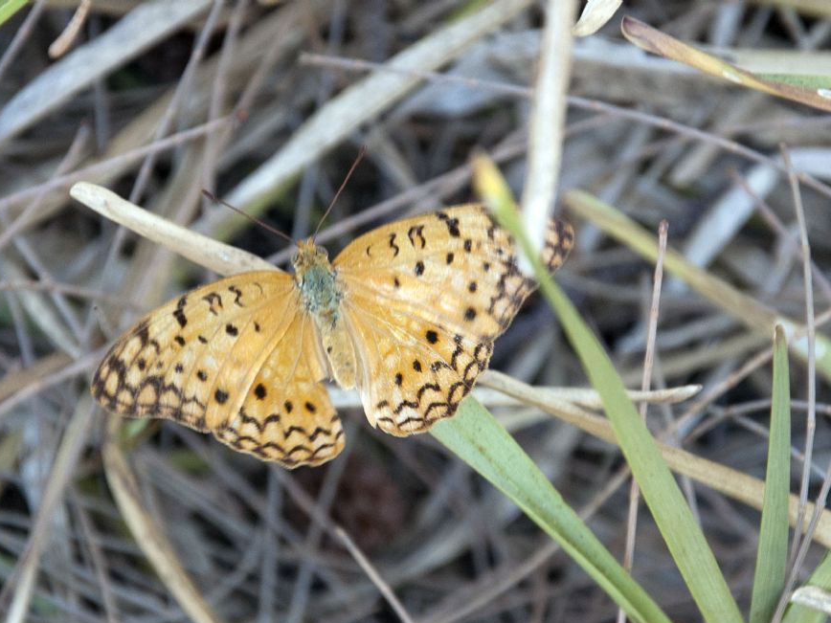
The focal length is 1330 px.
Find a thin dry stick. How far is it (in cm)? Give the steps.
Location: (812, 362)
Opposite edges: (784, 150), (788, 589)
Size in the image = √((788 − 784)² + (589 − 150)²) = 439 px
Actual size ≈ 4.8 cm
Depth = focal length × actual size / size in the image = 1330 × 4.8 / 439 = 14.5 cm
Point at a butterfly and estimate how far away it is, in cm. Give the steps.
Location: (331, 329)
Opposite edges: (103, 404), (571, 247)
Size in the image = √((571 − 103)² + (404 − 247)²) = 494 px
Actual size ≈ 6.1 cm
Depth = focal length × actual size / size in the image = 1330 × 6.1 / 494 = 16.4 cm
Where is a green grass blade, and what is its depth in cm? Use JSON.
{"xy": [774, 500], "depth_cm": 14.3}
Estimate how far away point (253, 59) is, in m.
0.208
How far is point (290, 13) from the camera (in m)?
0.204
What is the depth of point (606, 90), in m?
0.208
